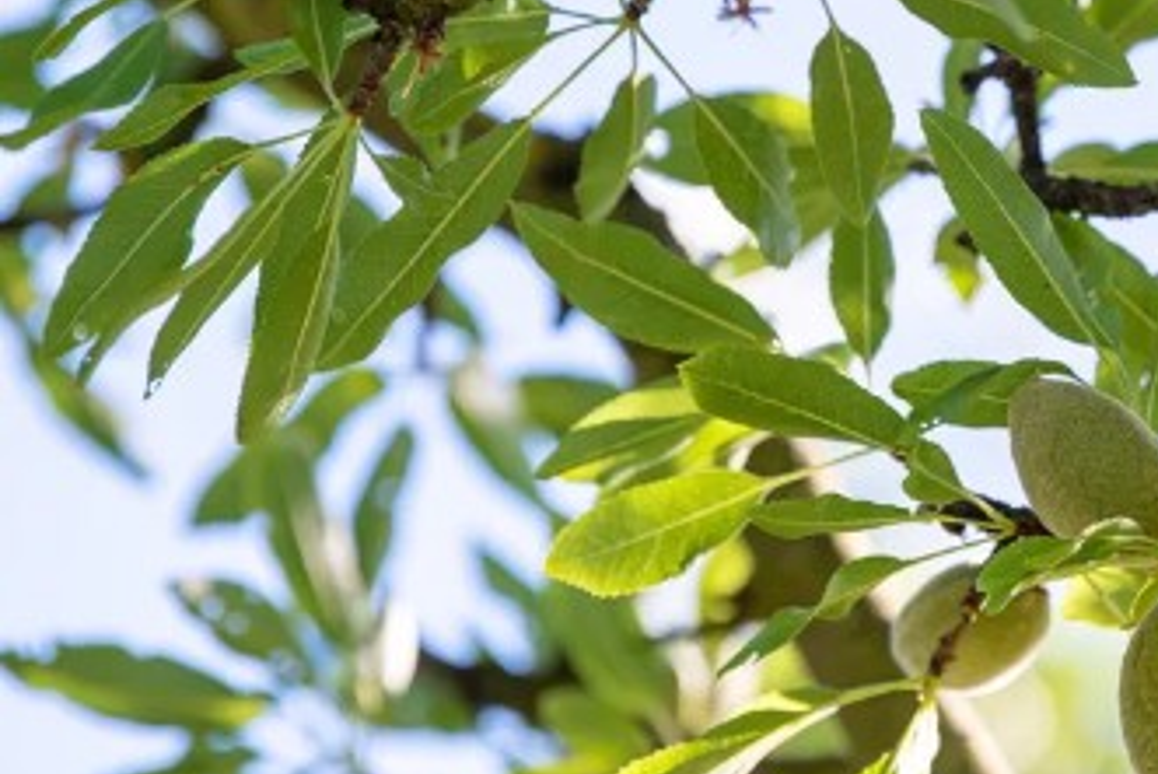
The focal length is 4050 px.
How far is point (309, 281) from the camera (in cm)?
63.6
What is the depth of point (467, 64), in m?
0.656
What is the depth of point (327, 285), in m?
0.636
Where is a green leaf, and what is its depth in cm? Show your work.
Position in the image: (299, 281)
Edge pixels: (250, 439), (344, 117)
Span in the image = sqrt((344 - 250)^2 + (439 - 117)^2) = 335 px
Physical span: about 5.3 cm
Distance from the camera = focal length * physical span / span in the image = 4050 * 5.3 / 335 = 64.1 cm
